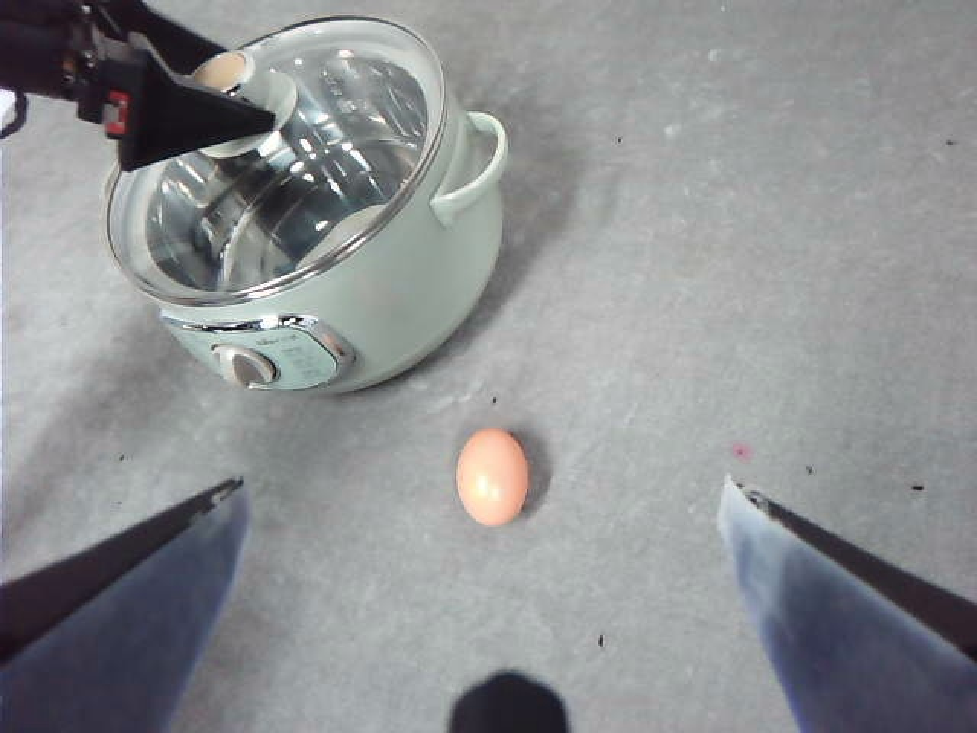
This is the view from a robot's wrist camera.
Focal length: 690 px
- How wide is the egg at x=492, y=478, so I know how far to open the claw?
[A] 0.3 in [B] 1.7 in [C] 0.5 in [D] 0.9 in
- B
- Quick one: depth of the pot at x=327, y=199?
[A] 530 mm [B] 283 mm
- A
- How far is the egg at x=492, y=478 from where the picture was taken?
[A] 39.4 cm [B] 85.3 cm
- A
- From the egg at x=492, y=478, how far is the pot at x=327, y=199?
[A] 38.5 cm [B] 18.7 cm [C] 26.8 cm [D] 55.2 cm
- C
